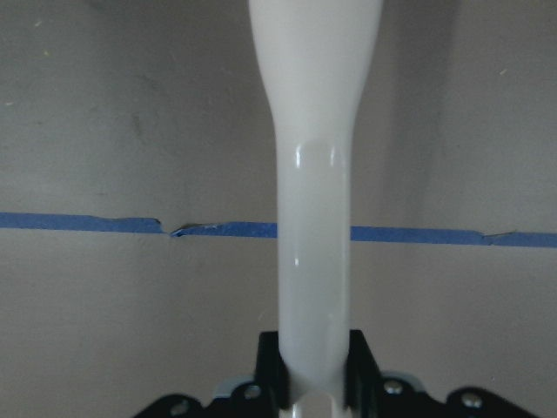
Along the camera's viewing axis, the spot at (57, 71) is 20 cm out.
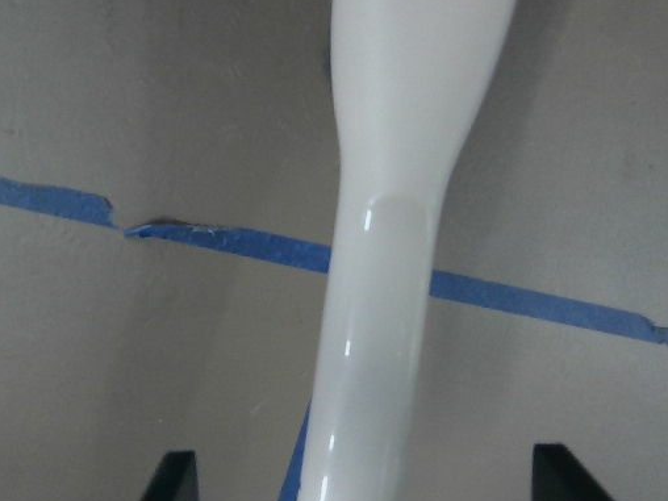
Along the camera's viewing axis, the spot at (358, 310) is 15 cm out.
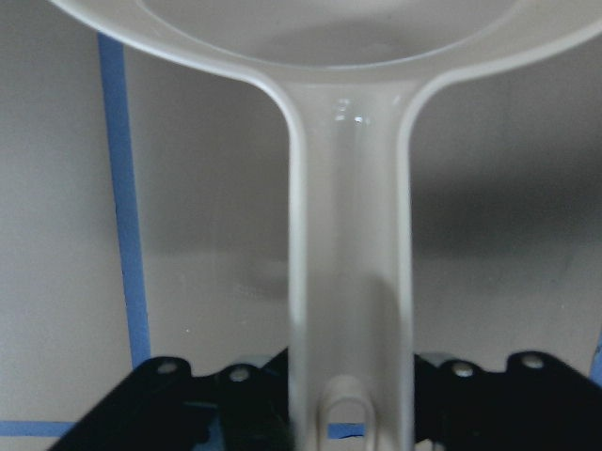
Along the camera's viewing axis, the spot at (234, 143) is 19 cm out.
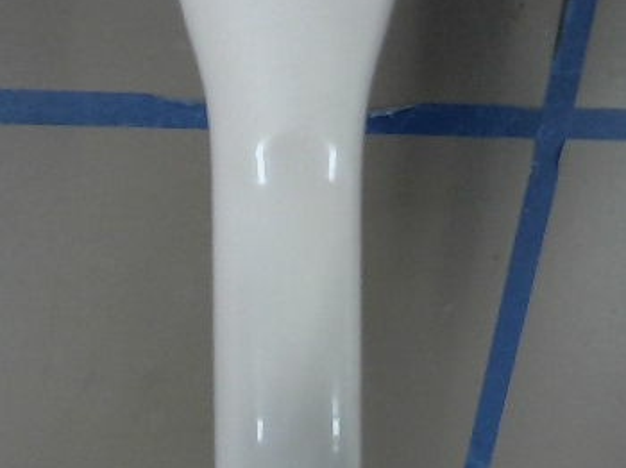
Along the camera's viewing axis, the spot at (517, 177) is 26 cm out.
